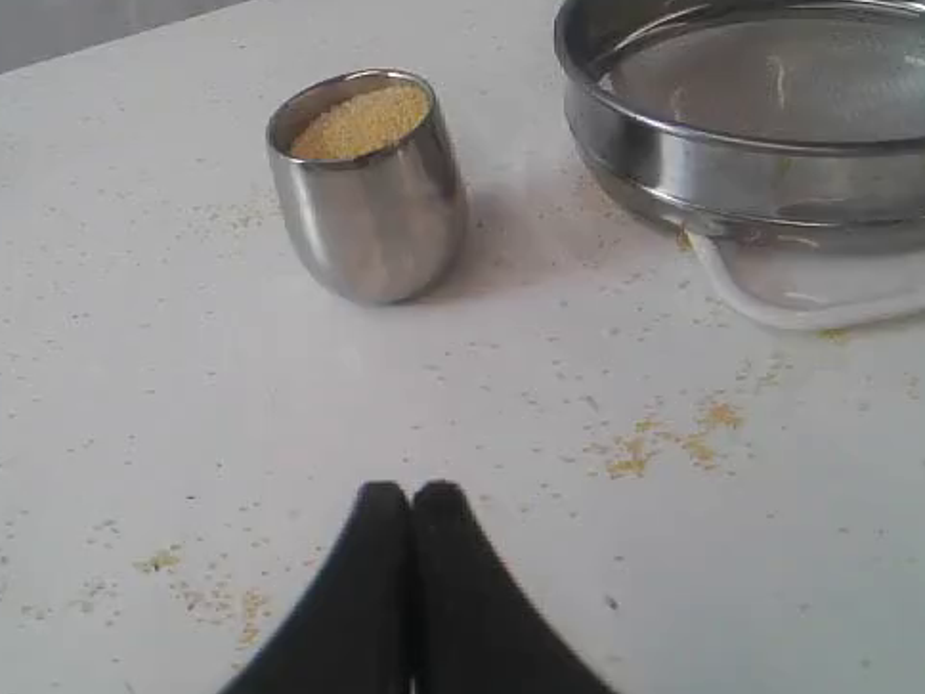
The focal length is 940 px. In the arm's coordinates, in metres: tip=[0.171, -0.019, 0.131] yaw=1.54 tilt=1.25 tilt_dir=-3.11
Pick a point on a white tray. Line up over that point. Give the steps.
White tray: pixel (859, 283)
Where the gripper would land: below the picture
Offset right in the picture ≈ 0.143 m
Offset up in the picture ≈ 0.194 m
Picture right, in the arm's axes = (cos(yaw), sin(yaw)) = (cos(1.54), sin(1.54)) = (0.031, 1.000)
Picture up, in the arm's axes = (-sin(yaw), cos(yaw)) = (-1.000, 0.031)
Move = offset right × picture right + offset up × picture up = 0.143 × (0.031, 1.000) + 0.194 × (-1.000, 0.031) = (-0.190, 0.149) m
Target = tip + move = (0.171, -0.019) + (-0.190, 0.149) = (-0.019, 0.130) m
Distance to move = √((-0.190)² + 0.149²) = 0.241 m
Lined up already (within 0.02 m)? 0.241 ≥ 0.02, so no
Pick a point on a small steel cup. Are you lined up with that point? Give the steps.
Small steel cup: pixel (371, 192)
Where the gripper would land: below the picture
Offset right in the picture ≈ -0.025 m
Offset up in the picture ≈ 0.211 m
Picture right, in the arm's axes = (cos(yaw), sin(yaw)) = (cos(1.54), sin(1.54)) = (0.031, 1.000)
Picture up, in the arm's axes = (-sin(yaw), cos(yaw)) = (-1.000, 0.031)
Move = offset right × picture right + offset up × picture up = -0.025 × (0.031, 1.000) + 0.211 × (-1.000, 0.031) = (-0.212, -0.018) m
Target = tip + move = (0.171, -0.019) + (-0.212, -0.018) = (-0.041, -0.037) m
Distance to move = √((-0.212)² + (-0.018)²) = 0.213 m
Lined up (within 0.02 m)? 0.213 ≥ 0.02, so no
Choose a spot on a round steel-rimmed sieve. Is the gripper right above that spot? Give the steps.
Round steel-rimmed sieve: pixel (792, 65)
Where the gripper would land: below the picture
Offset right in the picture ≈ 0.166 m
Offset up in the picture ≈ 0.347 m
Picture right, in the arm's axes = (cos(yaw), sin(yaw)) = (cos(1.54), sin(1.54)) = (0.031, 1.000)
Picture up, in the arm's axes = (-sin(yaw), cos(yaw)) = (-1.000, 0.031)
Move = offset right × picture right + offset up × picture up = 0.166 × (0.031, 1.000) + 0.347 × (-1.000, 0.031) = (-0.342, 0.177) m
Target = tip + move = (0.171, -0.019) + (-0.342, 0.177) = (-0.171, 0.158) m
Distance to move = √((-0.342)² + 0.177²) = 0.385 m
Lined up (within 0.02 m)? 0.385 ≥ 0.02, so no
